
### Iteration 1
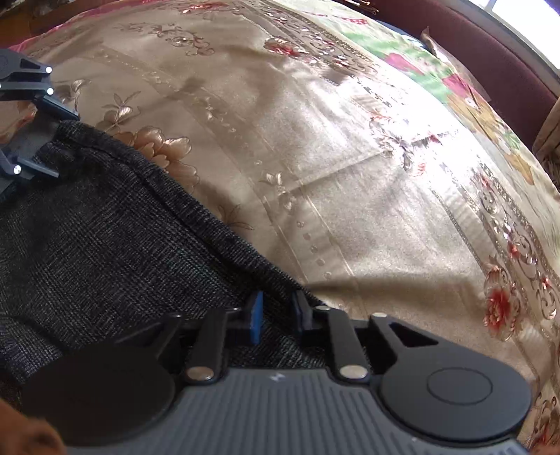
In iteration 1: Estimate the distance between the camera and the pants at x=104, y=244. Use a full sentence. From the lens, the pants at x=104, y=244 are about 14 centimetres away.

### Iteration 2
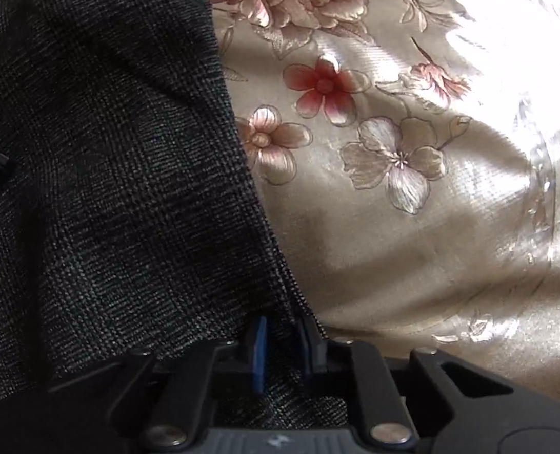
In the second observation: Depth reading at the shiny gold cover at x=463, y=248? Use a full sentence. The camera sees the shiny gold cover at x=463, y=248 at a depth of 17 centimetres.
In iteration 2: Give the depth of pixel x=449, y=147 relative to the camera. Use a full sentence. Looking through the camera, pixel x=449, y=147 is about 19 centimetres away.
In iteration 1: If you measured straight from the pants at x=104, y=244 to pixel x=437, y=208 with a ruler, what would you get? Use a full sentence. The distance separating the pants at x=104, y=244 and pixel x=437, y=208 is roughly 29 centimetres.
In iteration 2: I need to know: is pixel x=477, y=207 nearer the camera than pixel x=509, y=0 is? Yes
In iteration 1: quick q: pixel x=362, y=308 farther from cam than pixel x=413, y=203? No
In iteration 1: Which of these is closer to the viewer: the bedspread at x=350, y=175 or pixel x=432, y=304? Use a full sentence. Weighing the bedspread at x=350, y=175 against pixel x=432, y=304 for camera distance, the nearer is pixel x=432, y=304.
